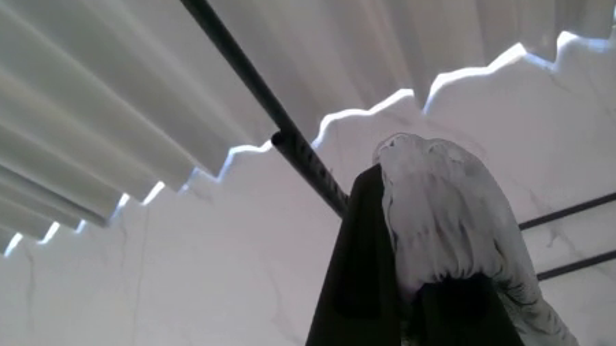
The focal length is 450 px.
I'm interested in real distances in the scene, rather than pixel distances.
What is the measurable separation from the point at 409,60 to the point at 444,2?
188 mm

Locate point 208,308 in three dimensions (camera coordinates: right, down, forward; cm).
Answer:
(-31.1, 43.4, 142.9)

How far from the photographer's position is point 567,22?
1.276m

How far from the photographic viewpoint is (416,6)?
4.057 ft

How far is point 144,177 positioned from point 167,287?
430 millimetres

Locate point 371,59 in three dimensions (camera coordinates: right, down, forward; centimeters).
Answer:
(20.3, -35.4, 138.5)

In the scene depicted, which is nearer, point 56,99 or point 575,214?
point 575,214

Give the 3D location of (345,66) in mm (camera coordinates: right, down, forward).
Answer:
(122, -332, 1391)

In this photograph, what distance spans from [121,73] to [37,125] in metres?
0.342

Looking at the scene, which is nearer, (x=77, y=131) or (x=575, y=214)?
(x=575, y=214)

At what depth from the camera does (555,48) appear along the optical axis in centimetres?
130.1

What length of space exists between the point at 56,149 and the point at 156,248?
1.506 feet

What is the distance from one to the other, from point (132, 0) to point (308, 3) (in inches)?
17.30

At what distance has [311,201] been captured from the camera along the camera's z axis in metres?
1.457

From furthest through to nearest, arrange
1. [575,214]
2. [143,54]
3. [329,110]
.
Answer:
[329,110] > [143,54] > [575,214]

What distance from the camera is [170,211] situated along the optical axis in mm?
1715

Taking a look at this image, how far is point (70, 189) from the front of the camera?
1693 mm

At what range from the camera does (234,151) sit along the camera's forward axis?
1708 mm

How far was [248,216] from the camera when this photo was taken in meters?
1.550

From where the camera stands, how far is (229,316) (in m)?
1.383

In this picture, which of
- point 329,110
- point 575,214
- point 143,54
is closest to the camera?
point 575,214

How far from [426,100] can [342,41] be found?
0.356 meters

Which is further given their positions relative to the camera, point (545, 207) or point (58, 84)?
point (58, 84)
